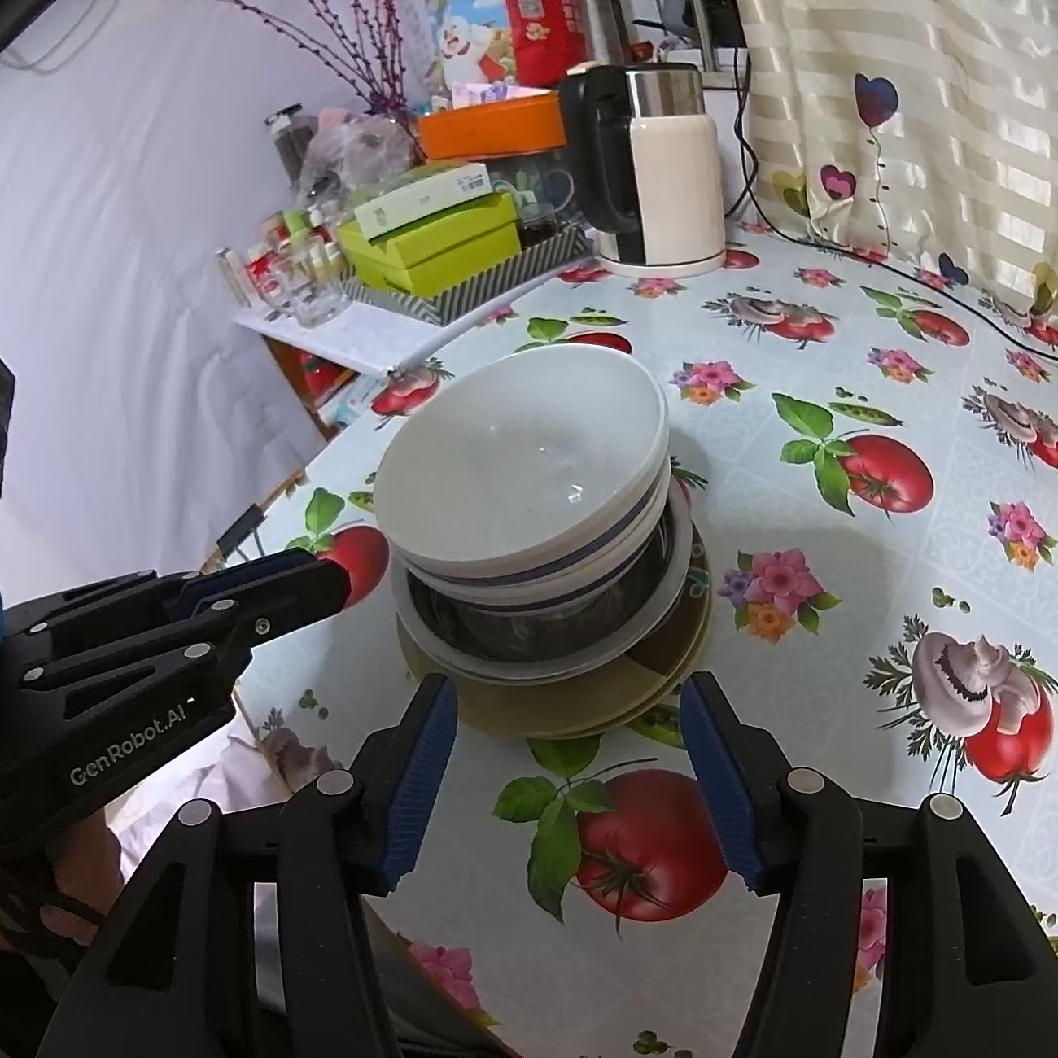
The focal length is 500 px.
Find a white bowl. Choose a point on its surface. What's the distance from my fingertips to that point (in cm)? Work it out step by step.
Where the fingertips would meet: pixel (568, 691), depth ≈ 12.9 cm
White bowl: pixel (518, 468), depth ≈ 18.8 cm
Forward = object depth − fingertip depth = 18.8 − 12.9 = 5.9 cm
Right of the fingertips ≈ -1.9 cm
Down from the fingertips ≈ -6.9 cm
Total distance = √(forward² + right² + down²) = √(5.9² + (-1.9)² + (-6.9)²) = 9.3 cm
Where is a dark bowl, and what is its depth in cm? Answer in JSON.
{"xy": [500, 637], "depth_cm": 18.4}
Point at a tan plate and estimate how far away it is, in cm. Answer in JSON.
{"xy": [627, 684], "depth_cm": 19.3}
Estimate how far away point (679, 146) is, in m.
0.34
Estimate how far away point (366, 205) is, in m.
0.41
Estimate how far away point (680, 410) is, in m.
0.33
